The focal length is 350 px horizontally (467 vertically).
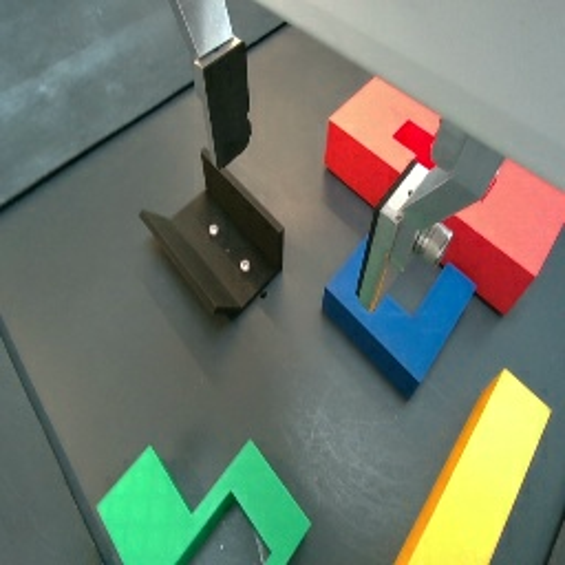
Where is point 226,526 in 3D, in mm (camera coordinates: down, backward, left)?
(136, -254, 37)

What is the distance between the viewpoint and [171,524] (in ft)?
0.75

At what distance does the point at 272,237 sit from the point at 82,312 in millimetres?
194

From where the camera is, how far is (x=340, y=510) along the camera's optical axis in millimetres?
261

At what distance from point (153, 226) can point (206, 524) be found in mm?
205

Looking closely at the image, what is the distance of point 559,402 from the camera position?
29.7cm

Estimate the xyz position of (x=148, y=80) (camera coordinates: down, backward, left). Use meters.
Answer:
(-0.205, -0.462, 0.172)

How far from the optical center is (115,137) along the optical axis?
1.469ft

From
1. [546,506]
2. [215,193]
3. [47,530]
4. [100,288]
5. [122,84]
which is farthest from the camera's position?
[122,84]

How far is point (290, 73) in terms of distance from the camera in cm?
51.2

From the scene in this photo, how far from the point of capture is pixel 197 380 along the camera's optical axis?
305 mm

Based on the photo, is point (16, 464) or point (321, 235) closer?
point (16, 464)

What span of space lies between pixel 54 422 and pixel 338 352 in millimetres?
251

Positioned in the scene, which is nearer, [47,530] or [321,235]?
[47,530]

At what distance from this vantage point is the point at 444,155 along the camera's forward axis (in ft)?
0.31

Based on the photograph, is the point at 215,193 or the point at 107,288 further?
the point at 215,193

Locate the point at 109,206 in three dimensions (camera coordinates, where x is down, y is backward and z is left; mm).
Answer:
(-66, -396, 193)

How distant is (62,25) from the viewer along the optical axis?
415 mm

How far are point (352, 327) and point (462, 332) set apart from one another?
0.362ft

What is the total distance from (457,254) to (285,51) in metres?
0.36

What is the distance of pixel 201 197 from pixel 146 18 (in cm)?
22.5

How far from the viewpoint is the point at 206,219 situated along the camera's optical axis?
378 mm

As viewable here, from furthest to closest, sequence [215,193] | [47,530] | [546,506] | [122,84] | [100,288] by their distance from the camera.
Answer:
1. [122,84]
2. [215,193]
3. [100,288]
4. [546,506]
5. [47,530]
